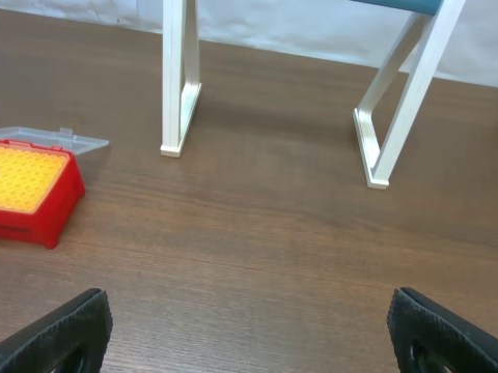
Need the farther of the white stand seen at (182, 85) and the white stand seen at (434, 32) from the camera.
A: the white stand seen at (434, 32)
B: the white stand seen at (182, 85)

B

